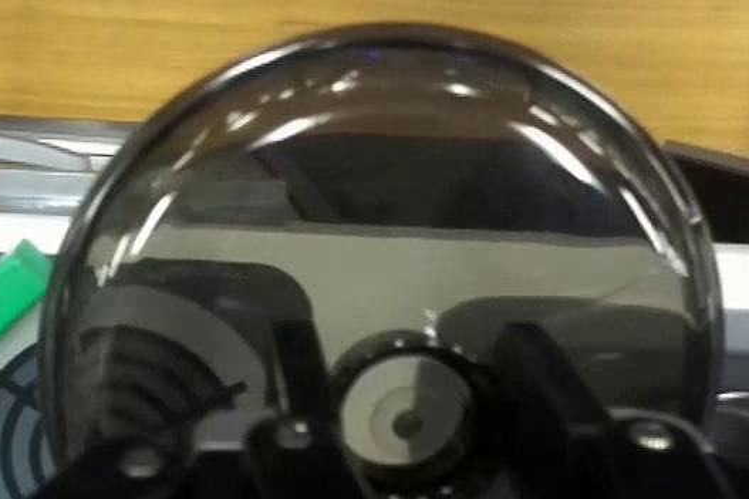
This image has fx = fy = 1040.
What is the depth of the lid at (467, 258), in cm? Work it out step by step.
Physical size ≈ 11.2 cm
Opposite edges: (72, 230), (715, 277)
Apparent size = √((715 − 72)² + (277 − 230)²) = 645 px
Distance = focal length × physical size ÷ apparent size = 1040 × 11.2 ÷ 645 = 18.1 cm
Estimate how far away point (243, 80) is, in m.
0.178
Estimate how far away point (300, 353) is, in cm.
15.4
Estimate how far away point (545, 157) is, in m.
0.177
